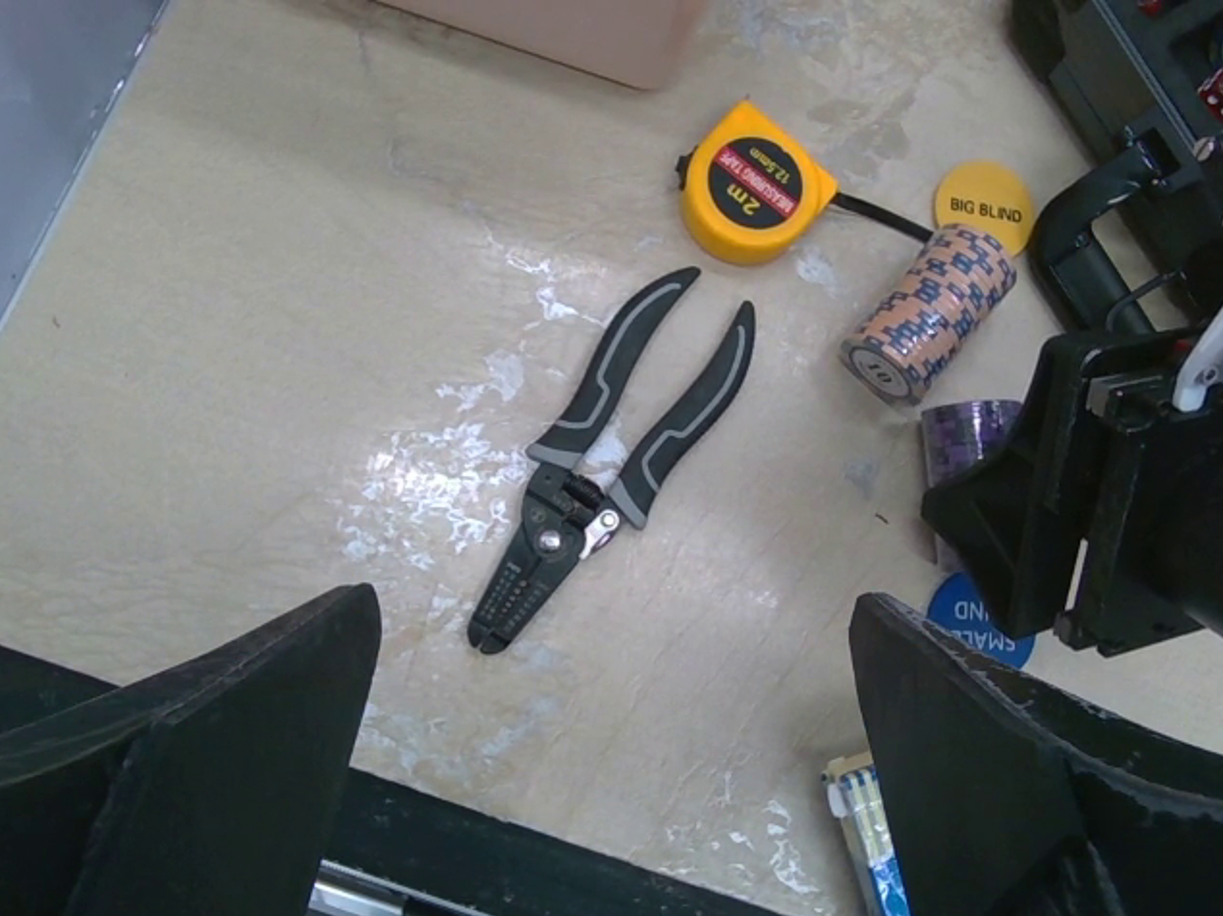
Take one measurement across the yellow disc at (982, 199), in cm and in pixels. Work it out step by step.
Real span ≈ 4.6 cm
Edge pixels: (942, 183), (1033, 221)
Span in the image = √((1033 - 942)² + (221 - 183)²) = 99 px
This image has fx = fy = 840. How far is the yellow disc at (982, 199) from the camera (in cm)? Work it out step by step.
Distance from the camera = focal length · real span / span in the image = 840 · 4.6 / 99 = 39.0 cm
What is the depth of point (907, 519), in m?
0.36
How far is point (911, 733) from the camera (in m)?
0.11
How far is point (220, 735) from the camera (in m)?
0.09
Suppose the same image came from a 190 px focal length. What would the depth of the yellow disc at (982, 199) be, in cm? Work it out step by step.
Distance from the camera = focal length · real span / span in the image = 190 · 4.6 / 99 = 8.8 cm
